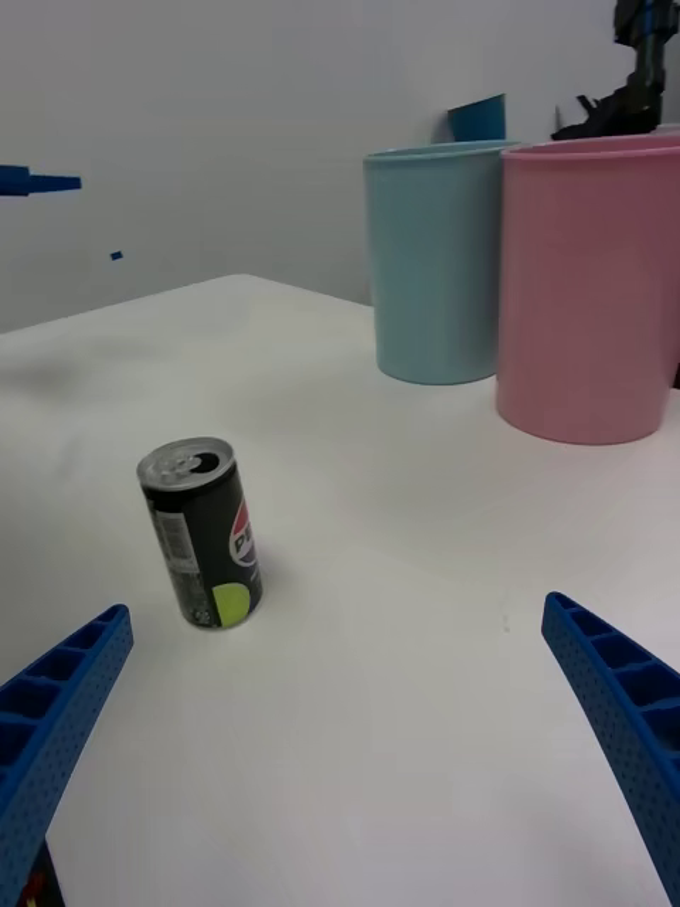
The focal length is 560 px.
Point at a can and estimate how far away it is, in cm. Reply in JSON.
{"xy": [204, 533], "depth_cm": 29.4}
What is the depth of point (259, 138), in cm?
156.2
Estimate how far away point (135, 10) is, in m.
1.275
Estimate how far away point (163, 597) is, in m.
0.358
